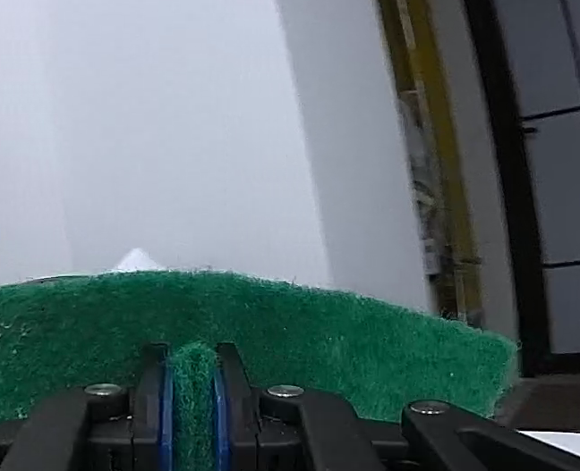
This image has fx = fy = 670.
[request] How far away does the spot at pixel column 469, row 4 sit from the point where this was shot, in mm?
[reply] About 2203 millimeters.
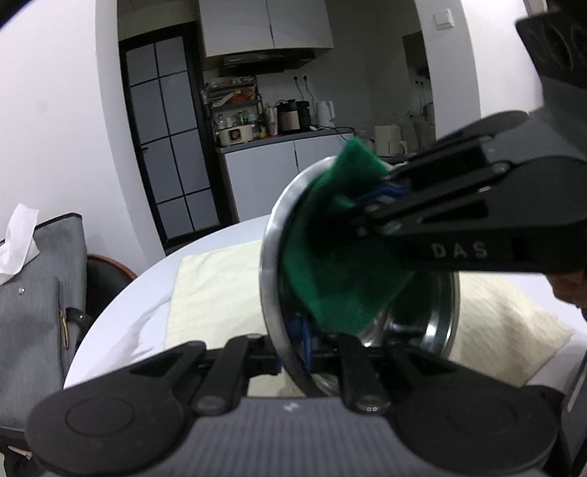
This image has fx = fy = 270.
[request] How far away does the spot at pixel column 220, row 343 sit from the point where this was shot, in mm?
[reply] About 207 millimeters.
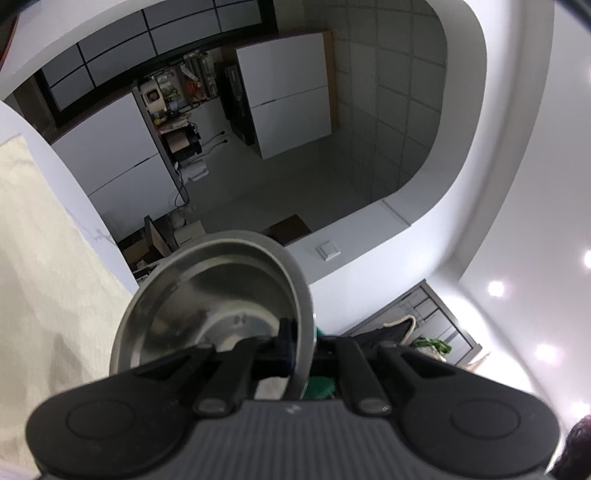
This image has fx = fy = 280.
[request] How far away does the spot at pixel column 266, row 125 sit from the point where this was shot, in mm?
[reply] About 1881 millimeters.
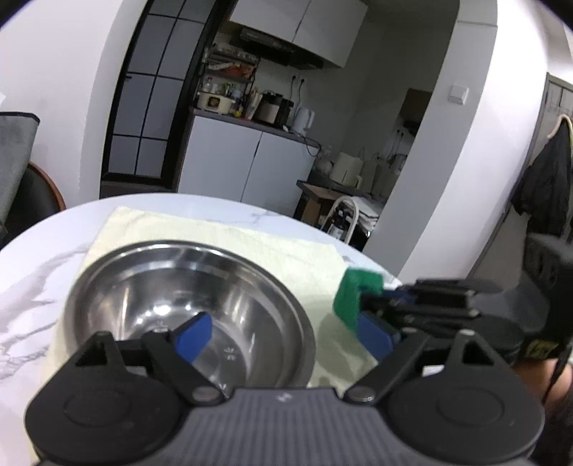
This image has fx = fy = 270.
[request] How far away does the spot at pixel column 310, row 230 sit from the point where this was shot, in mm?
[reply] About 432 millimeters.
